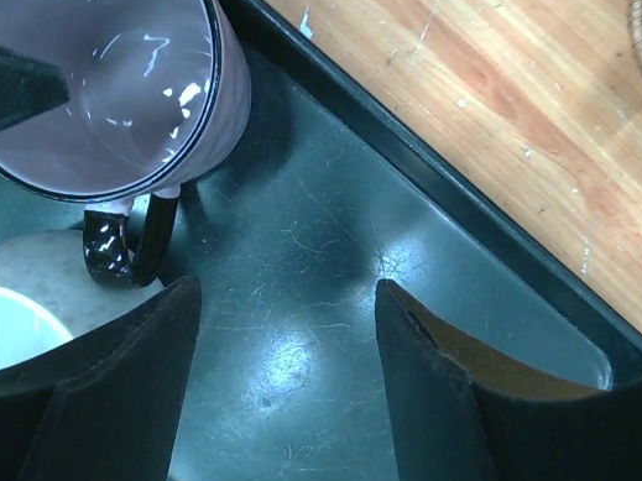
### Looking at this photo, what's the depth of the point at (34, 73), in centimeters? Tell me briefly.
The distance from the camera to the point at (34, 73) is 13.3 cm.

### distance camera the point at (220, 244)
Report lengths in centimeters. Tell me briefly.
From the viewpoint of this photo, the point at (220, 244) is 23.7 cm away.

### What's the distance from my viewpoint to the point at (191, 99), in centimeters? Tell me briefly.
The distance between the lens and the point at (191, 99) is 20.3 cm.

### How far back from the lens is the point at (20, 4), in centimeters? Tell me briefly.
In this image, the depth of the point at (20, 4) is roughly 15.9 cm.

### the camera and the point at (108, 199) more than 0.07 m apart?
yes

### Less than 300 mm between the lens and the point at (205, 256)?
yes

